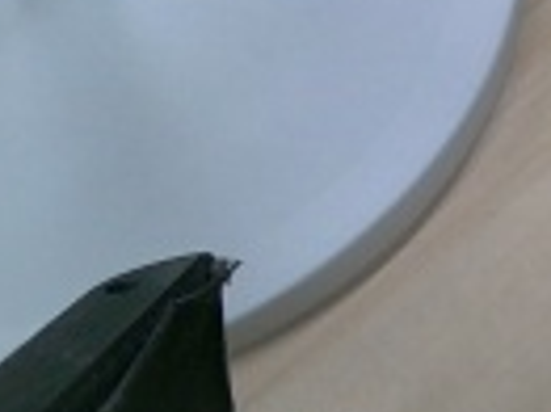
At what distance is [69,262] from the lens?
0.185 m

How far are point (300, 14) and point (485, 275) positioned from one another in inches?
2.70

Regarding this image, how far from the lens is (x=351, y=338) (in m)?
0.176

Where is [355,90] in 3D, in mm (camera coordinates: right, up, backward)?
(17, 24, -189)

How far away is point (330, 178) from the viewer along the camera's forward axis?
0.594ft

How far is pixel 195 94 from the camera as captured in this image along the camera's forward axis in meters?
0.196

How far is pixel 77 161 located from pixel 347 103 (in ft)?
0.175

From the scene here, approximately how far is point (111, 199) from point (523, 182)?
0.265 ft

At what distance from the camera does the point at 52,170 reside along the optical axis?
0.195m

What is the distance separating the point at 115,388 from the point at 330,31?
0.429ft

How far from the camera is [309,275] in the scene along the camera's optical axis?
17.3 cm

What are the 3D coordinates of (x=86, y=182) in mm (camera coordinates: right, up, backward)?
(-35, 4, -192)

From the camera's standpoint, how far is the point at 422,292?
177mm

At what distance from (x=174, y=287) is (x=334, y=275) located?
0.289 ft

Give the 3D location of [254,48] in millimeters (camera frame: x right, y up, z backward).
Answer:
(-3, 33, -199)

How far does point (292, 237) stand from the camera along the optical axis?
0.578ft

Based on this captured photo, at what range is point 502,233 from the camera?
18.0 centimetres

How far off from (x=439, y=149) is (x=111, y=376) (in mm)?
112
